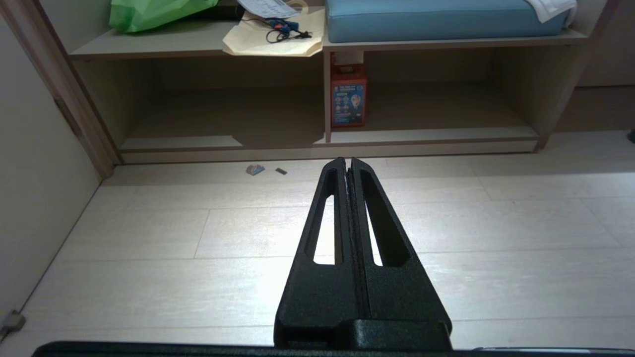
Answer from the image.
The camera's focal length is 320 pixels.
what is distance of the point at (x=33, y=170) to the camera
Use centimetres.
87.7
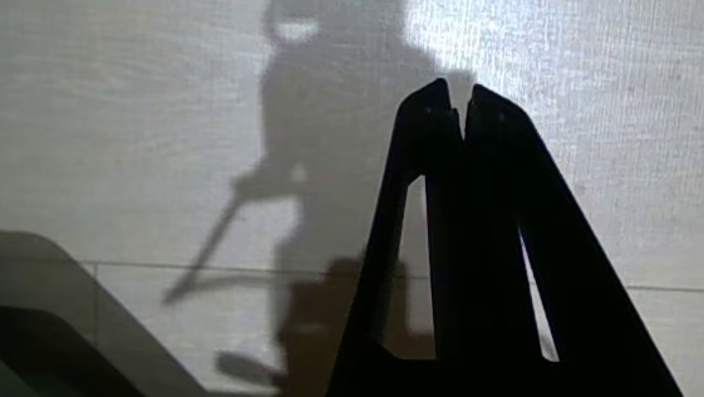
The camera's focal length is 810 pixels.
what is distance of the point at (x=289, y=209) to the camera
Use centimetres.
53.6
